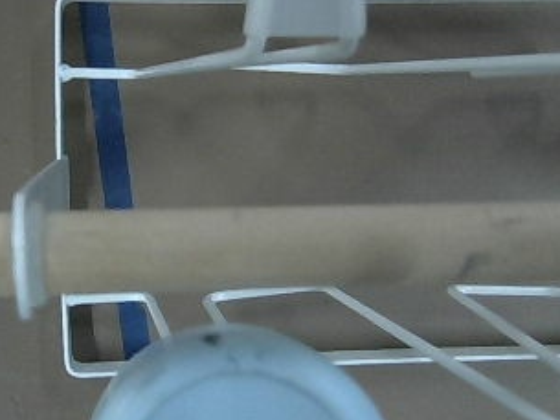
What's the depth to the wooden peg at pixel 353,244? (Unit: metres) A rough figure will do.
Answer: 0.14 m, roughly.
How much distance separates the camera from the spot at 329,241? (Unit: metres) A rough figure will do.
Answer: Around 0.13 m.
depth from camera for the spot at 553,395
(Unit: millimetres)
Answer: Its depth is about 335 mm.
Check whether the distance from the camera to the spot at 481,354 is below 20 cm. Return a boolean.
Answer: False
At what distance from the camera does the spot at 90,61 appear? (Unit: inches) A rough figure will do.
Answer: Looks like 11 in.
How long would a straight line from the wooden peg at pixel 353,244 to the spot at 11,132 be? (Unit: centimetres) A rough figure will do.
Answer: I get 19 cm.
